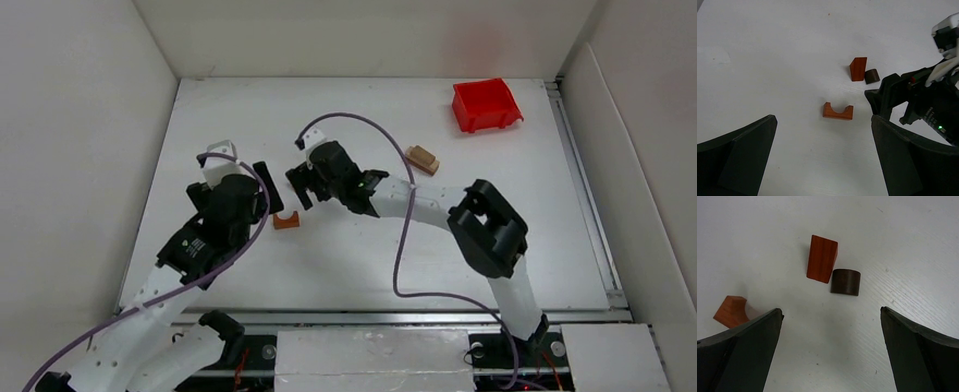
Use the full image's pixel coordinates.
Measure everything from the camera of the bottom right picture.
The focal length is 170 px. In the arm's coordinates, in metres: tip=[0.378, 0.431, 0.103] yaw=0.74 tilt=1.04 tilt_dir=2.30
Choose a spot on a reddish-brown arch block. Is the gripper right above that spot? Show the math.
Reddish-brown arch block: pixel (731, 311)
Where the gripper would land: (832, 313)
Offset right in the picture ≈ -0.111 m
Offset up in the picture ≈ 0.002 m
Picture right, in the arm's axes = (cos(yaw), sin(yaw)) = (cos(0.74), sin(0.74)) = (0.738, 0.674)
Picture up, in the arm's axes = (-sin(yaw), cos(yaw)) = (-0.674, 0.738)
Move = offset right × picture right + offset up × picture up = -0.111 × (0.738, 0.674) + 0.002 × (-0.674, 0.738) = (-0.083, -0.073) m
Goal = tip + move = (0.378, 0.431) + (-0.083, -0.073) = (0.295, 0.358) m
Length of the move = √((-0.083)² + (-0.073)²) = 0.111 m
Lined up (within 0.02 m)? 0.111 ≥ 0.02, so no
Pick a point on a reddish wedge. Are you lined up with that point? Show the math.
Reddish wedge: pixel (822, 258)
Where the gripper would land: (832, 313)
Offset right in the picture ≈ -0.010 m
Offset up in the picture ≈ 0.060 m
Picture right, in the arm's axes = (cos(yaw), sin(yaw)) = (cos(0.74), sin(0.74)) = (0.738, 0.674)
Picture up, in the arm's axes = (-sin(yaw), cos(yaw)) = (-0.674, 0.738)
Move = offset right × picture right + offset up × picture up = -0.010 × (0.738, 0.674) + 0.060 × (-0.674, 0.738) = (-0.048, 0.038) m
Goal = tip + move = (0.378, 0.431) + (-0.048, 0.038) = (0.330, 0.469) m
Length of the move = √((-0.048)² + 0.038²) = 0.061 m
Lined up (within 0.02 m)? 0.061 ≥ 0.02, so no
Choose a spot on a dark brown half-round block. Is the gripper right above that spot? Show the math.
Dark brown half-round block: pixel (845, 282)
Where the gripper would land: (832, 313)
Offset right in the picture ≈ 0.017 m
Offset up in the picture ≈ 0.035 m
Picture right, in the arm's axes = (cos(yaw), sin(yaw)) = (cos(0.74), sin(0.74)) = (0.738, 0.674)
Picture up, in the arm's axes = (-sin(yaw), cos(yaw)) = (-0.674, 0.738)
Move = offset right × picture right + offset up × picture up = 0.017 × (0.738, 0.674) + 0.035 × (-0.674, 0.738) = (-0.011, 0.037) m
Goal = tip + move = (0.378, 0.431) + (-0.011, 0.037) = (0.367, 0.468) m
Length of the move = √((-0.011)² + 0.037²) = 0.039 m
Lined up (within 0.02 m)? 0.039 ≥ 0.02, so no
